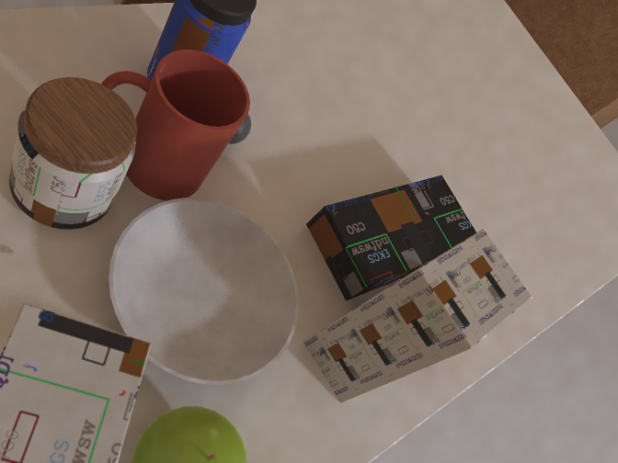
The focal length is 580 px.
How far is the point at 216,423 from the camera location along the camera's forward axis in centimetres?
38.5

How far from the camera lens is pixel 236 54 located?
2.175ft

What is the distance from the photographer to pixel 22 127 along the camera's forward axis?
397 mm

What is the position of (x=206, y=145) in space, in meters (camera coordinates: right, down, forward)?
(-0.083, -0.069, 0.461)

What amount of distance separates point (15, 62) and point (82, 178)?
193mm

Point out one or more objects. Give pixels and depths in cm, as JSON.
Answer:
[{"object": "box", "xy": [419, 319], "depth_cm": 41.8}, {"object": "mug", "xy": [174, 137], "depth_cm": 45.1}, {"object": "jar", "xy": [71, 152], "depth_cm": 38.7}]

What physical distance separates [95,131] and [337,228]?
0.812ft

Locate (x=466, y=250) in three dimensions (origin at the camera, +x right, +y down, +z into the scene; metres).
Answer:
(0.117, 0.014, 0.438)

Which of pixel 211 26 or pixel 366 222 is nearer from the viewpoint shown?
pixel 211 26

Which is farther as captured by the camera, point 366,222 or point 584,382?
point 584,382

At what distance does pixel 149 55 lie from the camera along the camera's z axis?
59.7 centimetres

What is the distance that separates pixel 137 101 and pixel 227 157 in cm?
10.4

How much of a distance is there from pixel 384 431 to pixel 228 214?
0.795ft

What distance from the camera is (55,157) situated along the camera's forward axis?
385 millimetres

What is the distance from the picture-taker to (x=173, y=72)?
1.581 feet

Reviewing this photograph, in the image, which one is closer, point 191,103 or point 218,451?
point 218,451

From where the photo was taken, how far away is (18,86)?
503 millimetres

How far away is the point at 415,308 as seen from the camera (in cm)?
41.7
